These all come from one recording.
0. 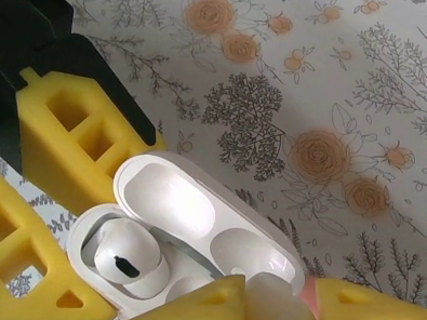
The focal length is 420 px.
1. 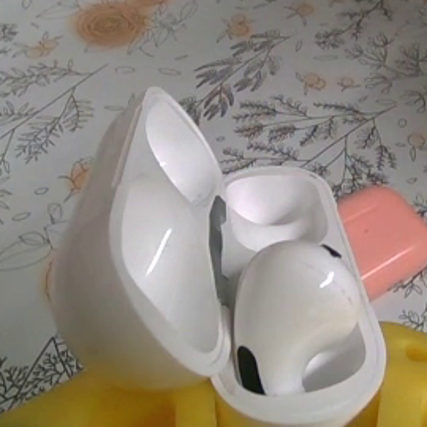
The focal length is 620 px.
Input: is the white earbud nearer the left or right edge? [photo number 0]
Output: left
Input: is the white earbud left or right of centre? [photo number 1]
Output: right
